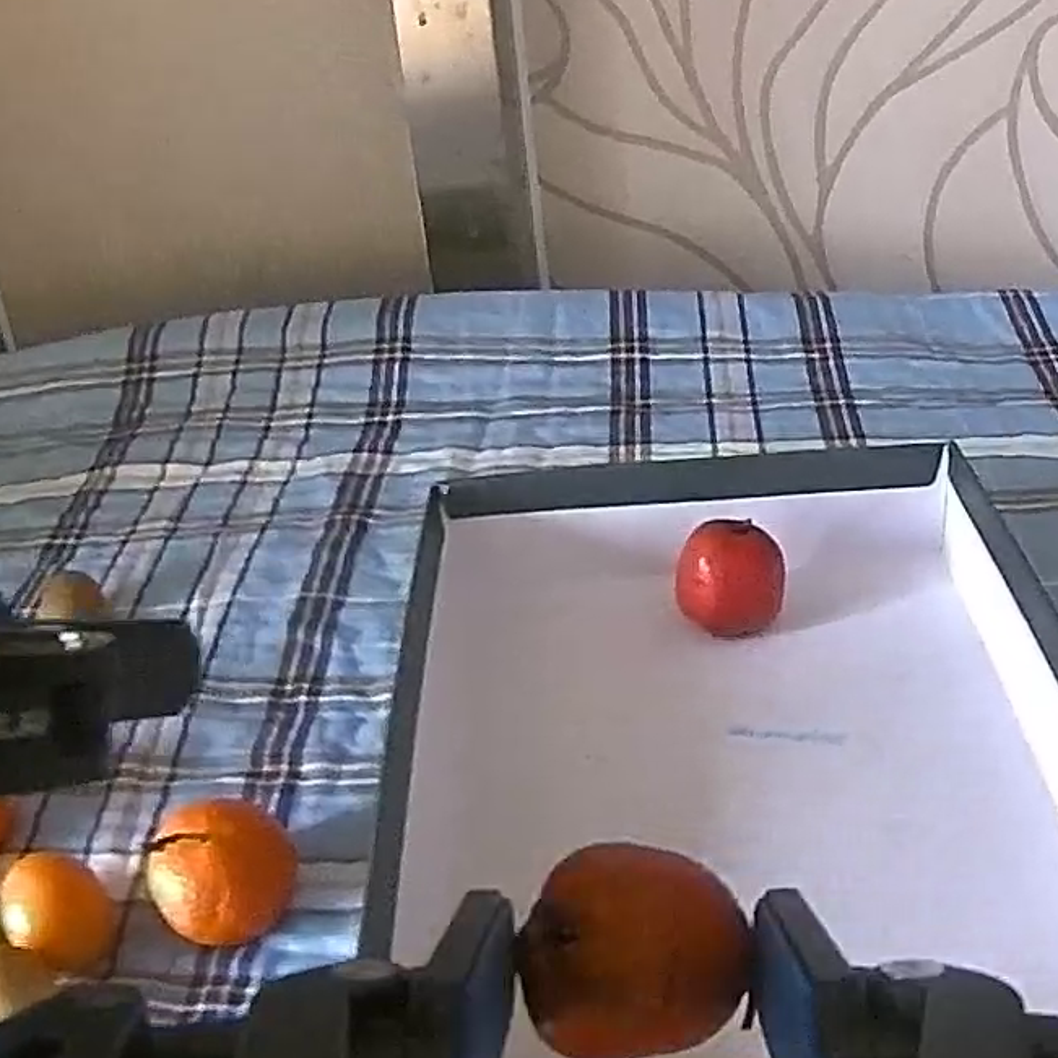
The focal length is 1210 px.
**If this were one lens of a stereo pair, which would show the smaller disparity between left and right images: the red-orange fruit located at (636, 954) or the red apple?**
the red apple

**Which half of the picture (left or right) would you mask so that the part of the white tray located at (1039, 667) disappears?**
right

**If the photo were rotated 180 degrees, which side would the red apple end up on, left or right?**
left

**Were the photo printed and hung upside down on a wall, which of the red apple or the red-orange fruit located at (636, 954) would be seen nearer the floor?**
the red apple

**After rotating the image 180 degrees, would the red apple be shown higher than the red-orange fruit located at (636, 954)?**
no

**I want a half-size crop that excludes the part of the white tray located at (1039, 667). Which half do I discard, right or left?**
right

